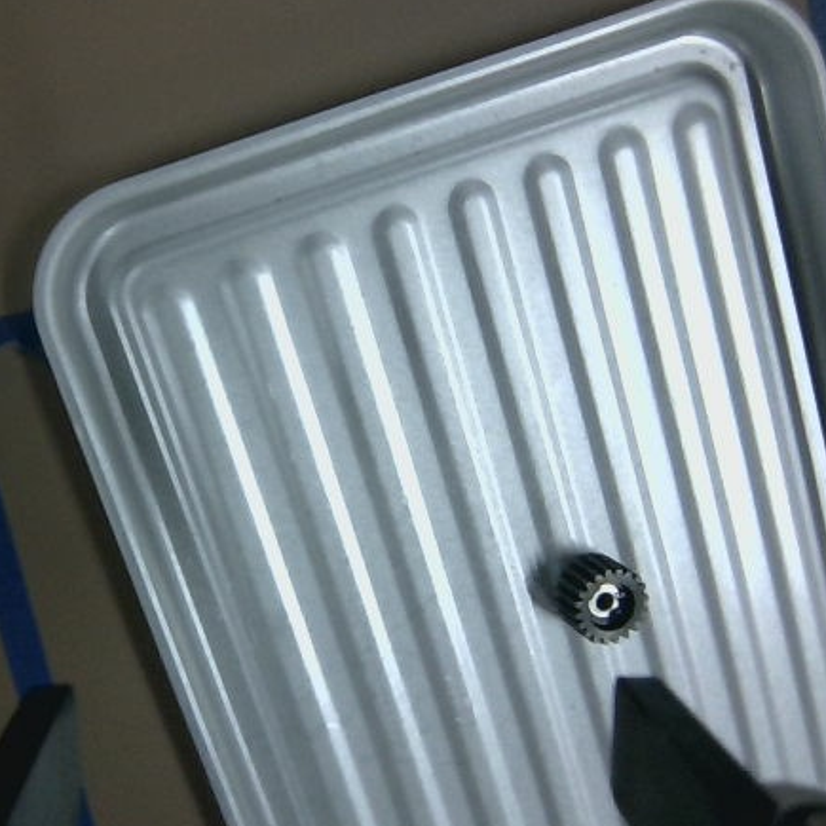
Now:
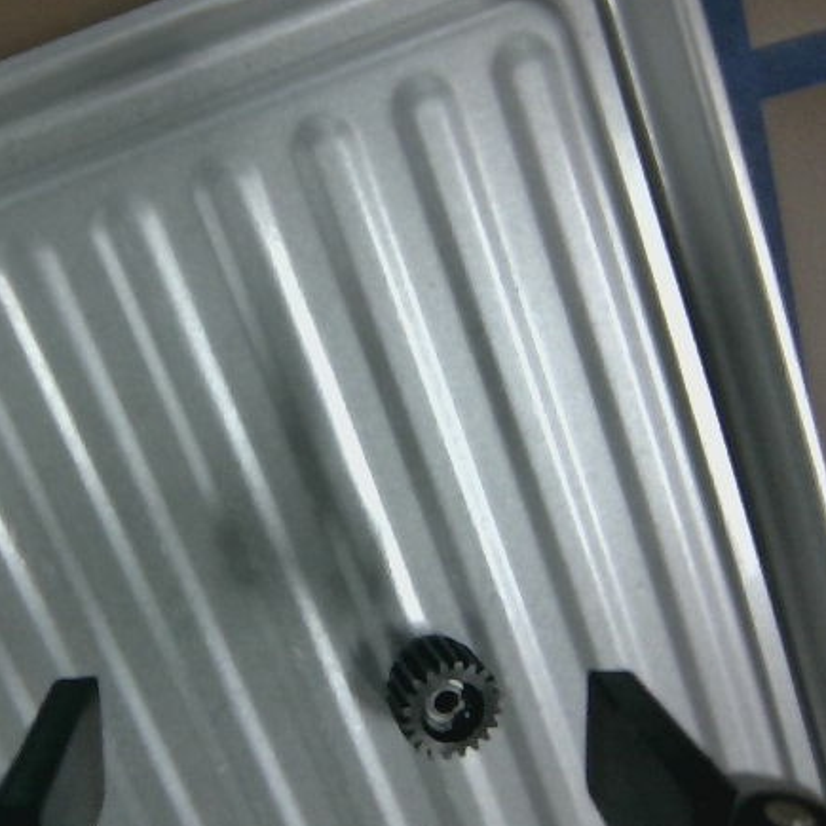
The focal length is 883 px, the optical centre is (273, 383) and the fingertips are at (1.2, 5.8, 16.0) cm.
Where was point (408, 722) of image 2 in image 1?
[578, 613]
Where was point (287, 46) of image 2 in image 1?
[524, 102]
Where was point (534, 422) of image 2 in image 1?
[681, 392]
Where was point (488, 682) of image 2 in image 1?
[639, 586]
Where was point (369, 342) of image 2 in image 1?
[565, 324]
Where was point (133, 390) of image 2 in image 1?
[390, 352]
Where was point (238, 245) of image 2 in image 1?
[477, 247]
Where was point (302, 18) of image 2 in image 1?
[538, 83]
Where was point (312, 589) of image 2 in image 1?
[505, 511]
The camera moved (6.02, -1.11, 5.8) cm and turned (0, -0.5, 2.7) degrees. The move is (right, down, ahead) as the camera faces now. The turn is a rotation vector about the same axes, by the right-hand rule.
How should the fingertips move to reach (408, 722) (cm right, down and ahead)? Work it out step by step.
Match in image 1: (578, 613)
Lens distortion: small
Without the rotation = (578, 613) rotated by (0, 0.5, -2.7) degrees = (597, 599)
Parallax in x = 597 - 408 = 189 px
Pixels from centre = 597 - 273 = 324 px
Depth = (focal length * move right - pixels from centre * move ahead) / parallax = (883 * 6.02 - 324 * 5.8) / 189 = (5315.66 - 1879.2) / 189 = 3436.46 / 189 = 18.2 cm
Right of the camera = (x - centre x) * depth / focal length = (408 - 273) * 18.2 / 883 = 2.8 cm
Down from the camera = (y - centre y) * depth / focal length = (722 - 383) * 18.2 / 883 = 7.0 cm
Offset = (right, down, depth) - fingertips = (2.8, 7.0, 18.2) - (1.2, 5.8, 16.0) = (1.6, 1.2, 2.2) cm
Would the fingertips close on that exact spot? no
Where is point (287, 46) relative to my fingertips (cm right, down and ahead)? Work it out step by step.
Match in image 1: (524, 102)
Lens distortion: small
Without the rotation = (524, 102) rotated by (0, 0.5, -2.7) degrees = (519, 90)
Parallax in x = 519 - 287 = 232 px
Pixels from centre = 519 - 273 = 246 px
Depth = (focal length * move right - pixels from centre * move ahead) / parallax = (883 * 6.02 - 246 * 5.8) / 232 = (5315.66 - 1426.8) / 232 = 3888.86 / 232 = 16.8 cm
Right of the camera = (x - centre x) * depth / focal length = (287 - 273) * 16.8 / 883 = 0.3 cm
Down from the camera = (y - centre y) * depth / focal length = (46 - 383) * 16.8 / 883 = -6.4 cm
Offset = (right, down, depth) - fingertips = (0.3, -6.4, 16.8) - (1.2, 5.8, 16.0) = (-0.9, -12.2, 0.8) cm
Would the fingertips close on that exact spot? no
